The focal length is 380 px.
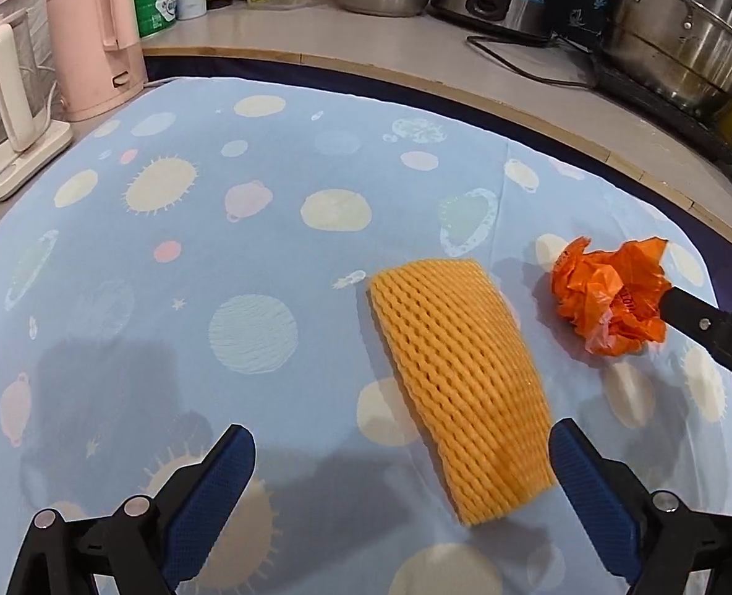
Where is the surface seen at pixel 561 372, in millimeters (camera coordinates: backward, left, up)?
(-192, -110, -42)

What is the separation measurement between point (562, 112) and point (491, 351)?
1.099 feet

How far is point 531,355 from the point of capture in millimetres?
198

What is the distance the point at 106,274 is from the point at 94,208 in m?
0.080

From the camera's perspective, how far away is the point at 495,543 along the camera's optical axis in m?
0.138

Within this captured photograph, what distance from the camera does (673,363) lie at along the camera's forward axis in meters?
0.201

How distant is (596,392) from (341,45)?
0.464 metres

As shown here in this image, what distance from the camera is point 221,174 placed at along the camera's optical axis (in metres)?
0.266

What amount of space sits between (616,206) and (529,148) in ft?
0.340

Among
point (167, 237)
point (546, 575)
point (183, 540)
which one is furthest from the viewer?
point (167, 237)

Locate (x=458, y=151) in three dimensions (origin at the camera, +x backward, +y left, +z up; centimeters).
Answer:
(-30.4, -7.7, 12.6)

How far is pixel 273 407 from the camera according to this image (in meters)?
0.169

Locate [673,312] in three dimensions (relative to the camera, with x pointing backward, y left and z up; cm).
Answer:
(-14.1, -15.0, -0.5)

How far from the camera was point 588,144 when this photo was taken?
318mm

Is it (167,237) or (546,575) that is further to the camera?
(167,237)

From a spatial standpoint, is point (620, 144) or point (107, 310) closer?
point (107, 310)

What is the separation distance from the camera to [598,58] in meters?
0.435

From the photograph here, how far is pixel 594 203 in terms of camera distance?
0.292 m

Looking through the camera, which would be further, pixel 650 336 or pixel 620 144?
pixel 620 144

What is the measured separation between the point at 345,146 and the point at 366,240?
0.110m

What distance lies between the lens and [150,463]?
0.145 m

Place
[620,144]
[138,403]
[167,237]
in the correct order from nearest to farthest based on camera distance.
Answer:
[138,403], [167,237], [620,144]

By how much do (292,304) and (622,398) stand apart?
20.3cm
